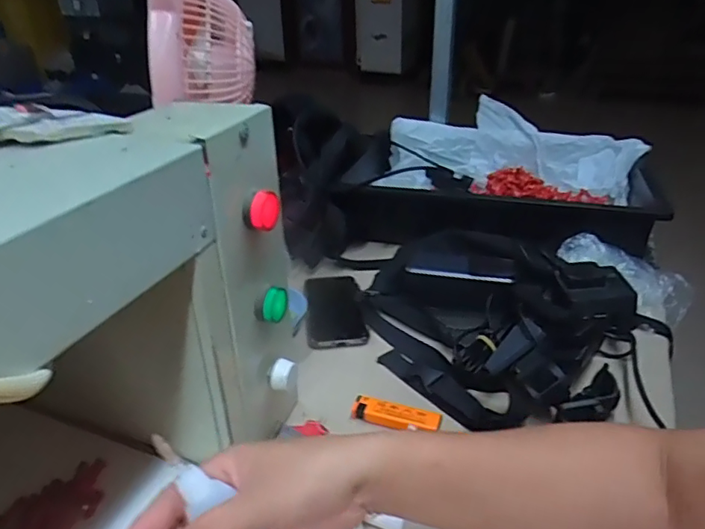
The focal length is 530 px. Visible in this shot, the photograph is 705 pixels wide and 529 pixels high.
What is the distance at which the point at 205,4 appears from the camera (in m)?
0.740

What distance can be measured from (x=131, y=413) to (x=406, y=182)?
667mm

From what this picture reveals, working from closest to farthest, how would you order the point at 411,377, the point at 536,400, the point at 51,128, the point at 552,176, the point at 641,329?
the point at 51,128, the point at 536,400, the point at 411,377, the point at 641,329, the point at 552,176

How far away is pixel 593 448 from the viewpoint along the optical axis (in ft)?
1.118

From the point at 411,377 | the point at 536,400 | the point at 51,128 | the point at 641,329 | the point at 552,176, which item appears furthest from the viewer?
the point at 552,176

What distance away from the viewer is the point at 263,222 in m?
0.360

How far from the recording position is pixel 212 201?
32.2cm

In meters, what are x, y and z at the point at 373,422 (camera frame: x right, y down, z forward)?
(0.019, 0.144, 0.483)

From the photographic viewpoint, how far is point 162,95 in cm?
70.7

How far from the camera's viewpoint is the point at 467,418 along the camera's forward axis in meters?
0.485

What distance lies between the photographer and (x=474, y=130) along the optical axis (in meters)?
0.964

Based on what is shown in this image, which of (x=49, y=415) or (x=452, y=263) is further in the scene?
(x=452, y=263)

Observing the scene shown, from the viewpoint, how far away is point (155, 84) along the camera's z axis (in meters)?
0.704

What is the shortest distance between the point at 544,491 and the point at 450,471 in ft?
0.196

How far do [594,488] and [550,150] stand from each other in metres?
0.705

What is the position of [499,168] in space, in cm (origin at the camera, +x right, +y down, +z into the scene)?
(26.0, -17.0, 93.6)

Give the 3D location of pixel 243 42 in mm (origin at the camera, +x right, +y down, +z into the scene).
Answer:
(-157, -320, 762)

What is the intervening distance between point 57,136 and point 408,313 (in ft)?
1.361

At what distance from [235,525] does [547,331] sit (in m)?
0.364

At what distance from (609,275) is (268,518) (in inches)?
19.02

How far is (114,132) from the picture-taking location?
0.327 m

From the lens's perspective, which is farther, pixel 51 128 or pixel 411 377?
pixel 411 377

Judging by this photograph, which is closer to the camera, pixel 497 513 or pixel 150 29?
pixel 497 513
